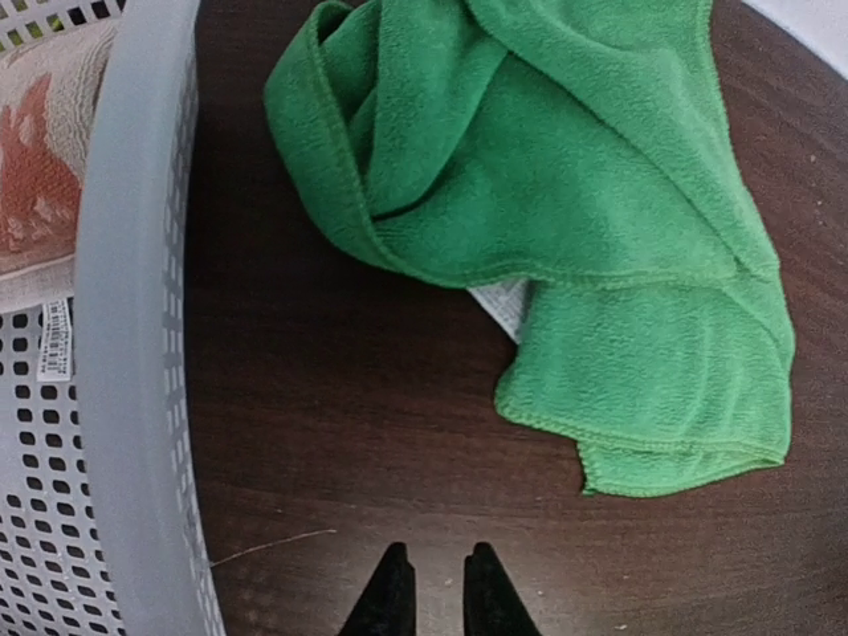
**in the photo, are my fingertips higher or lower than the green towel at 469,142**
lower

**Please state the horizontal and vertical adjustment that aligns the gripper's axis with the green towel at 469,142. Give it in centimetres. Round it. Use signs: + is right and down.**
1, -9

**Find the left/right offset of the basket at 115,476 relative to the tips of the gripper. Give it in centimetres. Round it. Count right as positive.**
-6

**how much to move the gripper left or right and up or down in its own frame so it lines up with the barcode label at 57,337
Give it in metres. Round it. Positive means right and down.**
-0.15, -0.03

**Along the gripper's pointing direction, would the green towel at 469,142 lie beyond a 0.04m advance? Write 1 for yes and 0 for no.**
1

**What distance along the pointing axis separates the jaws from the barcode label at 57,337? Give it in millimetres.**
52

